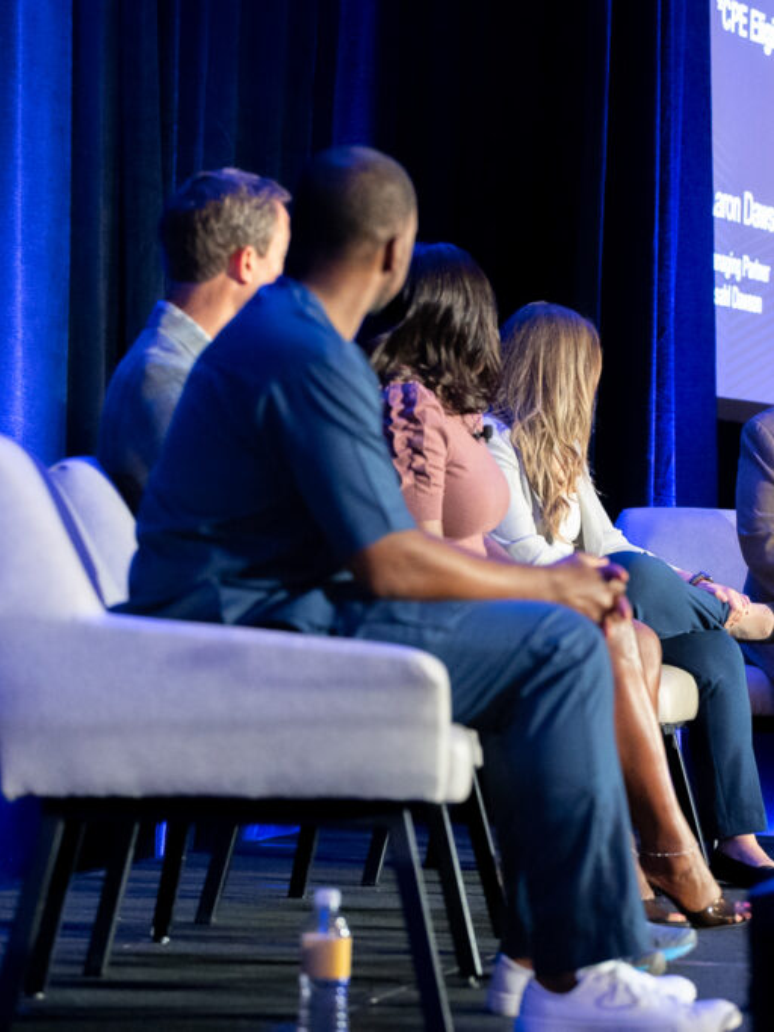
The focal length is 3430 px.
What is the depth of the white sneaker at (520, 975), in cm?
419.1
